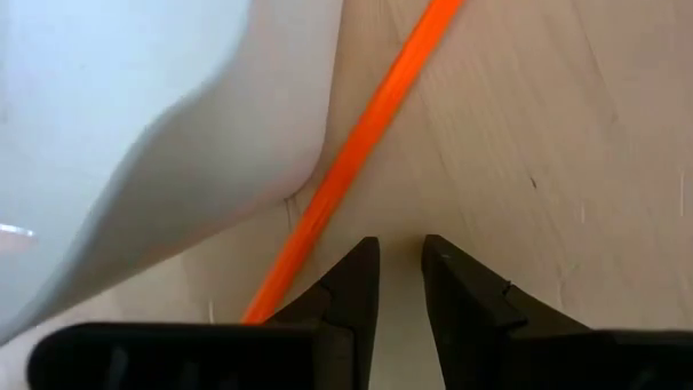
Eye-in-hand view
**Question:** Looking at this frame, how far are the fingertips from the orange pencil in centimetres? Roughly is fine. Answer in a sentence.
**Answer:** The straight-line distance between the gripper tips and the orange pencil is 4 cm.

